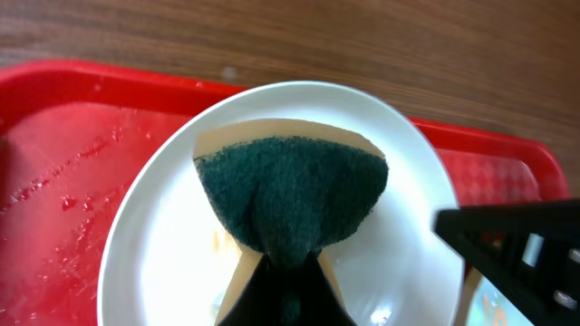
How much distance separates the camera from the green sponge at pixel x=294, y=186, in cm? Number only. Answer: 7.4
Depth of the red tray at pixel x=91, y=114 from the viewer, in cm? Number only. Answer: 13.7
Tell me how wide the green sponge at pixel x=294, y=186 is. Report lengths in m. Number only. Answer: 0.048
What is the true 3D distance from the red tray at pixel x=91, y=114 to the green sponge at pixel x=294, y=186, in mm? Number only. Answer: 118
